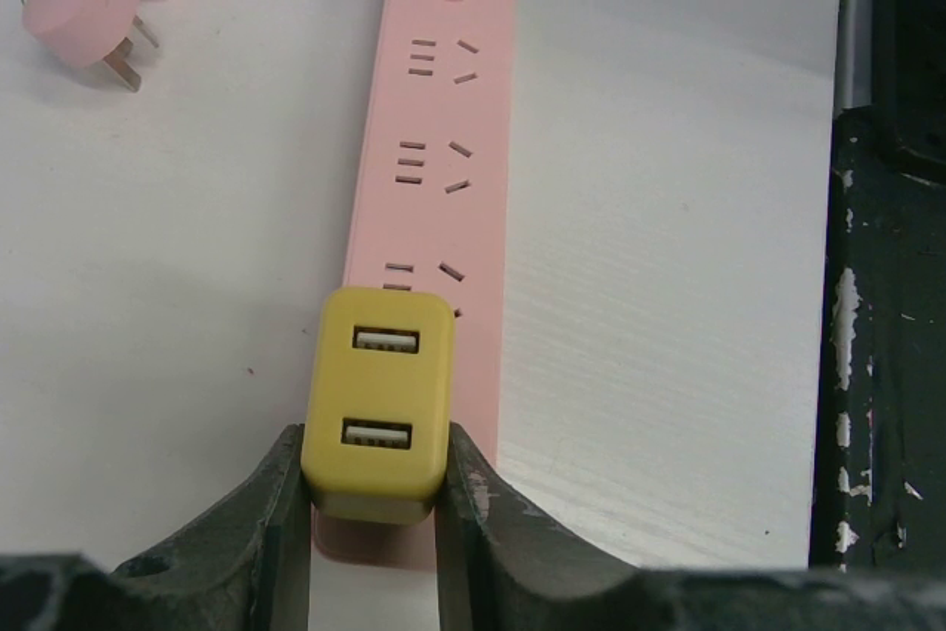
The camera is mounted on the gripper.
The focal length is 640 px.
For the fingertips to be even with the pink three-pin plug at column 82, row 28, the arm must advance 0.127 metres.
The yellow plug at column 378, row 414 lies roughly 0.038 metres from the fingertips.
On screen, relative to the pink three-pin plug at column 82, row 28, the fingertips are lower.
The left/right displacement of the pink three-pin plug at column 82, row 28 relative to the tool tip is 0.093 metres to the left.
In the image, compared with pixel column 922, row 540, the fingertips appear higher.
